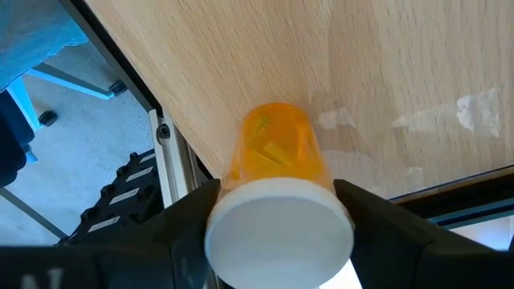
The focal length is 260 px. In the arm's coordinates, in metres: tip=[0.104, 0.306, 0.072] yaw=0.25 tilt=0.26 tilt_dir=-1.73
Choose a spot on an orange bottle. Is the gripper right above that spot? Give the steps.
Orange bottle: pixel (276, 148)
Going straight down, the gripper lands at: (280, 187)
Error right in the picture ≈ -0.002 m
Error up in the picture ≈ 0.023 m
Picture right, in the arm's axes = (cos(yaw), sin(yaw)) = (cos(0.25), sin(0.25)) = (0.969, 0.247)
Picture up, in the arm's axes = (-sin(yaw), cos(yaw)) = (-0.247, 0.969)
Move = error right · picture right + error up · picture up = -0.002 · (0.969, 0.247) + 0.023 · (-0.247, 0.969) = (-0.008, 0.022) m
Goal = tip + move = (0.104, 0.306) + (-0.008, 0.022) = (0.096, 0.328) m
Length of the move = √((-0.008)² + 0.022²) = 0.023 m
Lined up (within 0.02 m)? 0.023 ≥ 0.02, so no
